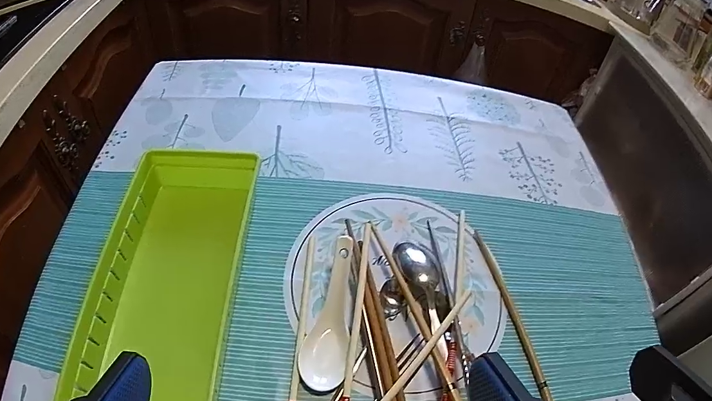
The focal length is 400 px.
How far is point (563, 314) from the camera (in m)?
0.324
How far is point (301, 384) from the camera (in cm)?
29.0
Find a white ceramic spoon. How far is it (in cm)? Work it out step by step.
Pixel: (320, 363)
Opposite edges: (317, 392), (339, 236)
Size in the image = sqrt((339 - 317)^2 + (392 - 236)^2) = 158 px
True size: about 12.4 cm
Depth = focal length * true size / size in the image = 400 * 12.4 / 158 = 31.4 cm
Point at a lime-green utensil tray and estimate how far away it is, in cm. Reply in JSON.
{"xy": [159, 293], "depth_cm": 32.3}
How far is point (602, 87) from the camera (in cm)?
69.5
